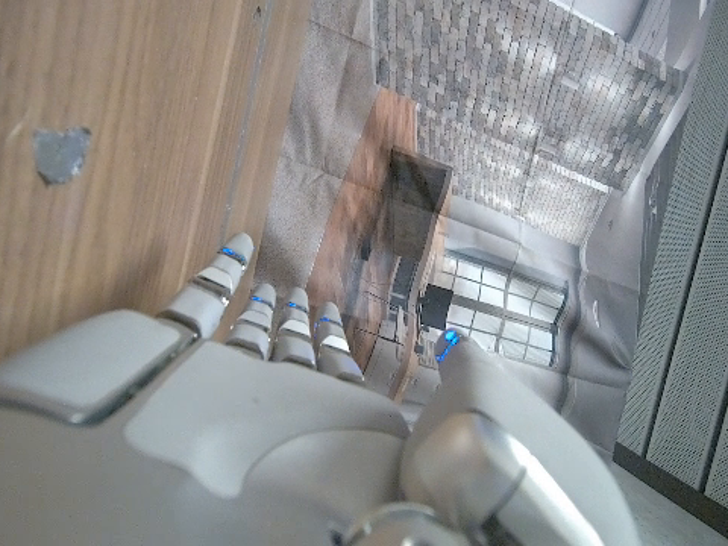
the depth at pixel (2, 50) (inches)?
About 3.2 inches
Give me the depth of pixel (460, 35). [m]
About 0.645 meters
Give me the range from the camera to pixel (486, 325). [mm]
About 675 millimeters
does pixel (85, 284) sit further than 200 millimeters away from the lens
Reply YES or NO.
NO
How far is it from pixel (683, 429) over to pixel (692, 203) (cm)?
About 80.5 centimeters
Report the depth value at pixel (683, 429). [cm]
About 123.0 centimeters
